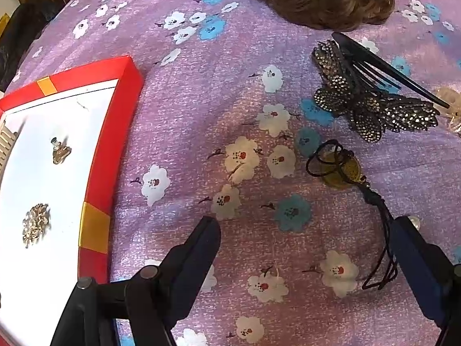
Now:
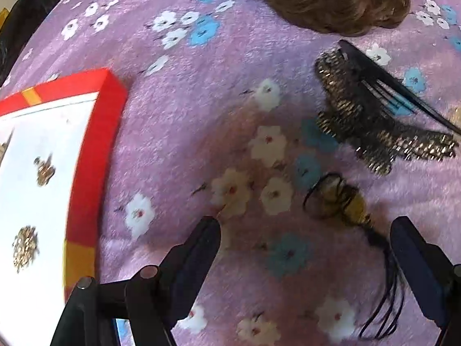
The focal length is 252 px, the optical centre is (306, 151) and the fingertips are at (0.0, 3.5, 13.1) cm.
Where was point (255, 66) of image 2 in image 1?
[259, 56]
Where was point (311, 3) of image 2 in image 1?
[306, 3]
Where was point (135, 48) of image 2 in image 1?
[149, 43]
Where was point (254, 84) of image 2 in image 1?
[260, 69]
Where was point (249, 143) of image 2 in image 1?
[256, 118]
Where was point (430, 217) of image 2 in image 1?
[419, 181]
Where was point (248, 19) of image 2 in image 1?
[251, 18]
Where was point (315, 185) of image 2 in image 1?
[315, 151]
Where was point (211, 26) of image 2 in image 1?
[218, 23]
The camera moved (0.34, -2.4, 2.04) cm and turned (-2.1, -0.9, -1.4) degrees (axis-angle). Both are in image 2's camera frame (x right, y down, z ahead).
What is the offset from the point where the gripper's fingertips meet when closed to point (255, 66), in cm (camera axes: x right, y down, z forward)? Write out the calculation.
Same point in image 1: (259, 56)
Lens distortion: small
Corrected for the turn = (259, 56) rotated by (2.1, 0.9, 1.4) degrees = (265, 44)
Disparity in y = 44 − 66 = -22 px
Pixels from centre = 44 − 151 = -107 px
Depth = (focal length × move down − pixels from centre × move ahead) / disparity = (252 × (-2.4) − (-107) × 2.04) / (-22) = (-604.8 − (-218.28)) / (-22) = -386.52 / (-22) = 17.6 cm
Right of the camera ≈ -3.8 cm
Down from the camera ≈ -6.3 cm
Offset = (right, down, depth) − fingertips = (-3.8, -6.3, 17.6) − (0.0, 3.5, 13.1) = (-3.8, -9.8, 4.5) cm
Between the fingers? no
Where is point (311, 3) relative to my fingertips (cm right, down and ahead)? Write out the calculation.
Same point in image 1: (306, 3)
Lens distortion: too large to triangulate
Depth ≈ 17.1 cm
Right of the camera ≈ 0.4 cm
Down from the camera ≈ -11.4 cm
Offset = (right, down, depth) − fingertips = (0.4, -11.4, 17.1) − (0.0, 3.5, 13.1) = (0.4, -14.9, 4.0) cm
Between the fingers? no
